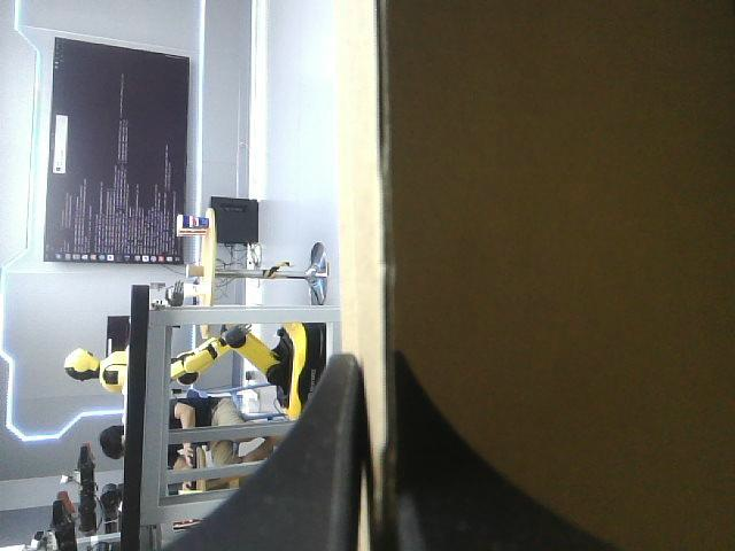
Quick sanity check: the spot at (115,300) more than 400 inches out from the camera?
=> no
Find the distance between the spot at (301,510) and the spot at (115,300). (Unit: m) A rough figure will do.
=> 6.47 meters
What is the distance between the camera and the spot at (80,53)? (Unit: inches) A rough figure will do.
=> 248 inches
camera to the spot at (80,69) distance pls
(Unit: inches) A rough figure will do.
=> 246 inches
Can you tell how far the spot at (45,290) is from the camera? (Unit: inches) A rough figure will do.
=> 226 inches
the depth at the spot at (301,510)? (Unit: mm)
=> 66 millimeters
